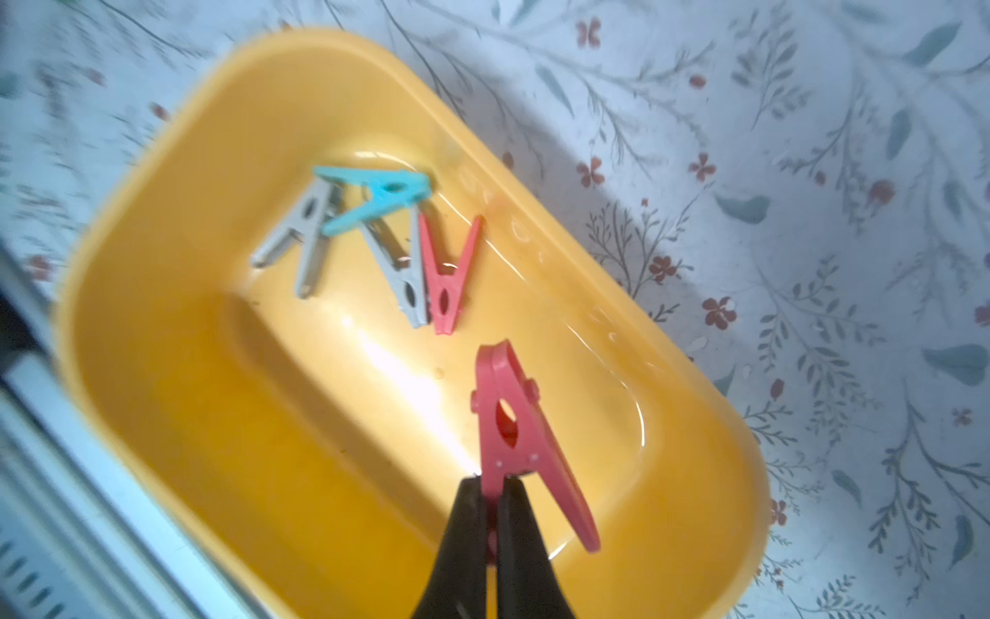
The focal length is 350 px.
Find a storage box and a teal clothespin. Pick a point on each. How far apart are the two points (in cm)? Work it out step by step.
Storage box: at (134, 300), depth ≈ 13.8 cm
Teal clothespin: at (383, 198), depth ≈ 16.5 cm
Gap across the image ≈ 10.2 cm
Depth gap = 16.5 − 13.8 = 2.7 cm
Distance = √(gap across the image² + depth gap²) = √(10.2² + 2.7²) = 10.6 cm
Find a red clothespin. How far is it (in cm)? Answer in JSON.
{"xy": [511, 423], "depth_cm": 8.3}
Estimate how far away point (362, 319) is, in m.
0.181
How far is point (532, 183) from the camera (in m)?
0.177
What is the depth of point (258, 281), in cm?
18.1
